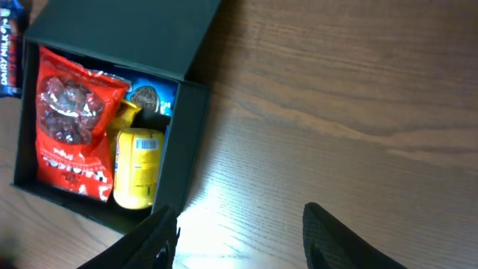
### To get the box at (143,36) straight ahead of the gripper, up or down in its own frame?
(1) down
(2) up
2

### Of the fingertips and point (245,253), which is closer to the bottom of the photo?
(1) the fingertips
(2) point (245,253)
2

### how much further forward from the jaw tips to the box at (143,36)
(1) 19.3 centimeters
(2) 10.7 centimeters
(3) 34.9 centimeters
1

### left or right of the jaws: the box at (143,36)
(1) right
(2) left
2

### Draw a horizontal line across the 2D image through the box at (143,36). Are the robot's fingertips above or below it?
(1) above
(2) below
2

